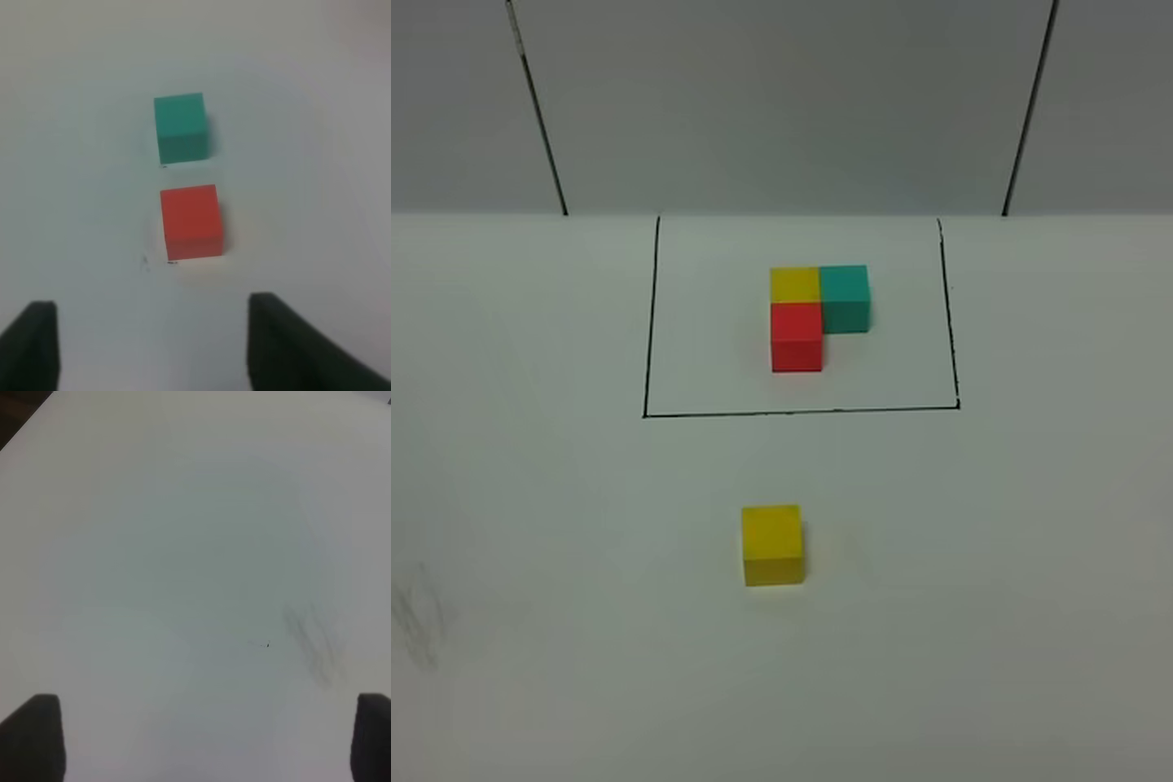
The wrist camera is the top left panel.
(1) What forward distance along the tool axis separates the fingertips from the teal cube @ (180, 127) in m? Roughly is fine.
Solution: 0.27 m
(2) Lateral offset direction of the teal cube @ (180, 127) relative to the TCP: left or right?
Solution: right
